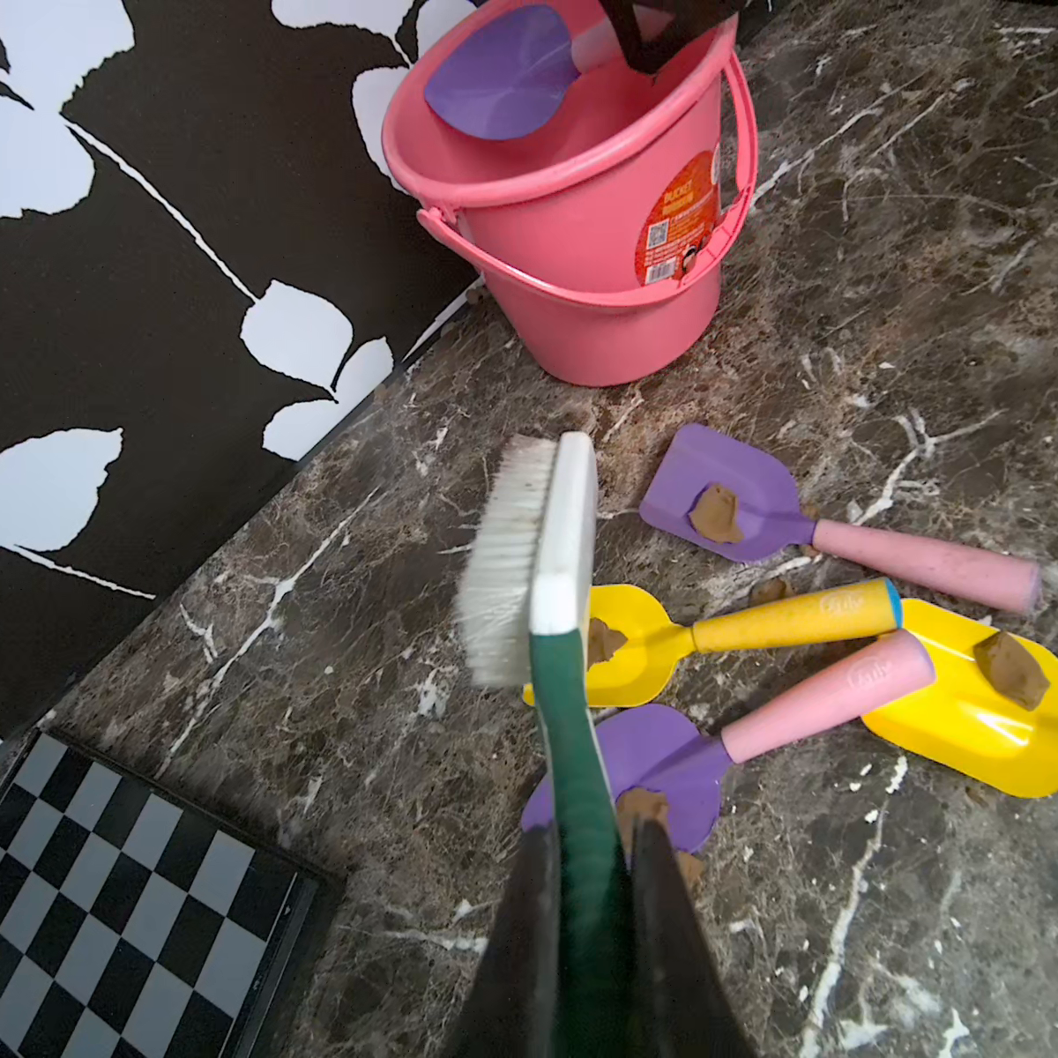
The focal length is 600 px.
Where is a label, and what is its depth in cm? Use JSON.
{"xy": [681, 222], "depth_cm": 33.1}
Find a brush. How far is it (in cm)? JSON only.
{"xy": [522, 600], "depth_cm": 12.6}
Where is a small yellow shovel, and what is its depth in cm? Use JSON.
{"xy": [957, 721], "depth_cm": 27.5}
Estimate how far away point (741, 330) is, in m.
0.433
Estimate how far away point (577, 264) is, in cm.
32.7
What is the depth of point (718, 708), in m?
0.320
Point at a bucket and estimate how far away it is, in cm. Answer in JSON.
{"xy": [581, 211], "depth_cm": 30.0}
